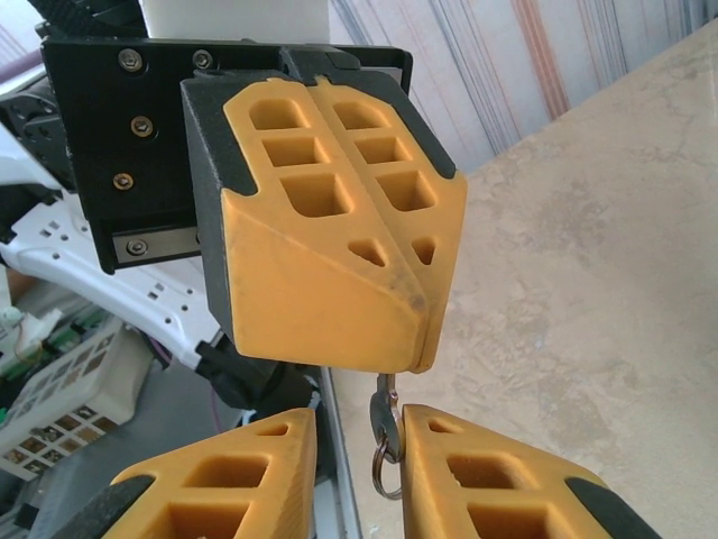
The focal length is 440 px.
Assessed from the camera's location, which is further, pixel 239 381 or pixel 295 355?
pixel 239 381

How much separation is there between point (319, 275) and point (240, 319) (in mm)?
20

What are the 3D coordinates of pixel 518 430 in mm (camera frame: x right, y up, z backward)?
(133, -134, -359)

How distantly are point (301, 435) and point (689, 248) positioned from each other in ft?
1.448

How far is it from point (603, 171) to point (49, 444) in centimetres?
87.5

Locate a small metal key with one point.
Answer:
(384, 418)

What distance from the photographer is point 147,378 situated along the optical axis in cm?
75.4

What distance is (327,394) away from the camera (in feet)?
1.639

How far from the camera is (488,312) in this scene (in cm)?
46.3

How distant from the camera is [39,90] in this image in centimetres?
22.1

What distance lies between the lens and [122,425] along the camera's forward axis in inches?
27.23

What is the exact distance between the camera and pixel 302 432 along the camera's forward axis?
7.9cm

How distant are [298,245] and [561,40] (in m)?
0.752

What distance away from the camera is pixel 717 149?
452 mm

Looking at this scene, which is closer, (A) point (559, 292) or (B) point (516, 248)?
(A) point (559, 292)

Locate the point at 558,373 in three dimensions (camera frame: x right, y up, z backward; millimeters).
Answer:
(172, -91, -375)

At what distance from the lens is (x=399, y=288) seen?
0.230 feet

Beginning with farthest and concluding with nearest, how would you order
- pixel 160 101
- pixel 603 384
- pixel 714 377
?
1. pixel 603 384
2. pixel 714 377
3. pixel 160 101
